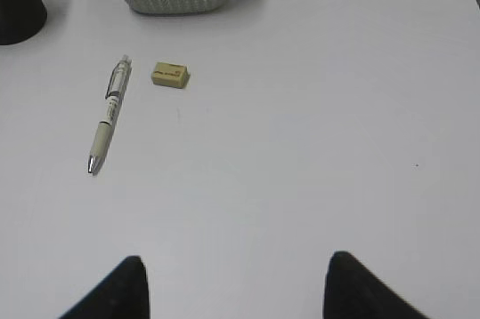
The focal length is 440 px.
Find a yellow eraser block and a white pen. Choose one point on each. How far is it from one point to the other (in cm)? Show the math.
Yellow eraser block: pixel (167, 75), depth ≈ 42.9 cm
White pen: pixel (120, 75), depth ≈ 44.5 cm
Difference in the image plane ≈ 5.1 cm
Depth difference = 44.5 - 42.9 = 1.6 cm
Distance = √(difference in the image plane² + depth difference²) = √(5.1² + 1.6²) = 5.3 cm
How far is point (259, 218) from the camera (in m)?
0.355
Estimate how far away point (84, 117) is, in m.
0.423
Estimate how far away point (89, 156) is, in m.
0.400
